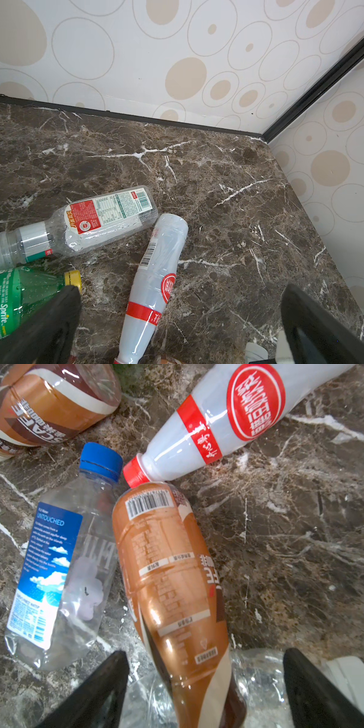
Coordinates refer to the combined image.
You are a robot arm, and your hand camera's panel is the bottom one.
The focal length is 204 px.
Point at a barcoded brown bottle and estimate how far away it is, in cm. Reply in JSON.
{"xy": [170, 568], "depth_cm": 11.1}
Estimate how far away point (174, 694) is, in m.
0.102
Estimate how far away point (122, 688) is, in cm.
9.1
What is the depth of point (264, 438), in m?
0.169
